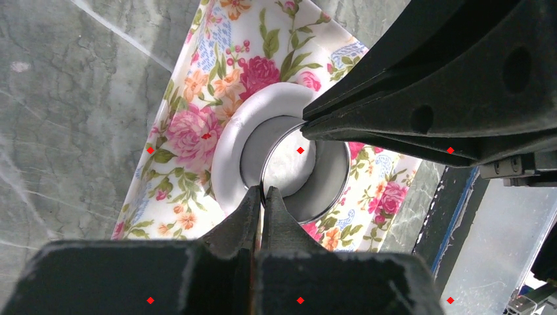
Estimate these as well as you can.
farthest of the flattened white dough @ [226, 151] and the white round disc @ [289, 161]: white round disc
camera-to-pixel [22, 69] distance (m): 0.110
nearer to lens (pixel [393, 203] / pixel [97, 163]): pixel [97, 163]
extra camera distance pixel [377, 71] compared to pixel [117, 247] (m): 0.065
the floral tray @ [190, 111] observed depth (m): 0.145
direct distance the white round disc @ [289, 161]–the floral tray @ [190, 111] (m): 0.064
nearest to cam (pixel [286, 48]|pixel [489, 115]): pixel [489, 115]
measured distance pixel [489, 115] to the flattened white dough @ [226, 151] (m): 0.112
